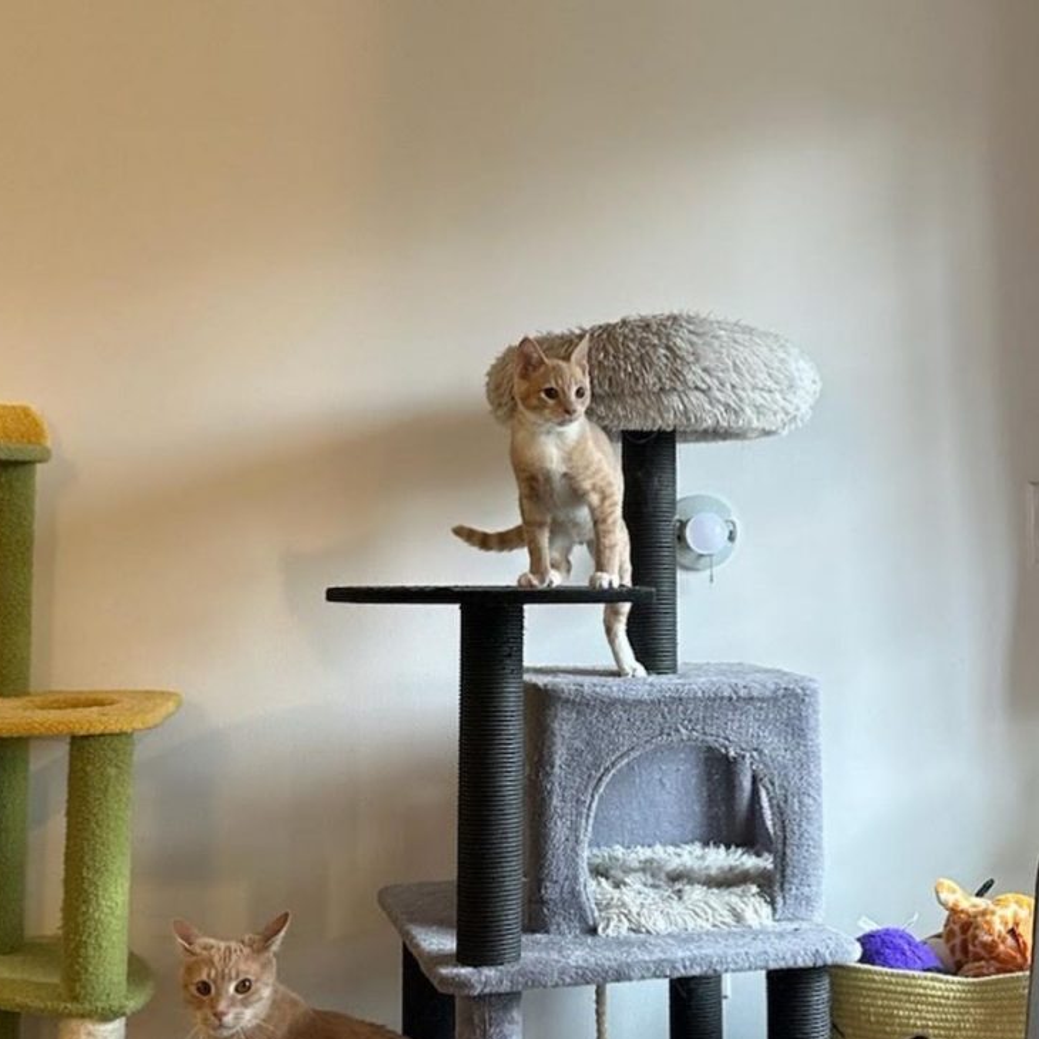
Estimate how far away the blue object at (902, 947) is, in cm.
160.7
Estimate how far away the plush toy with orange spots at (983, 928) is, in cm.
160.4
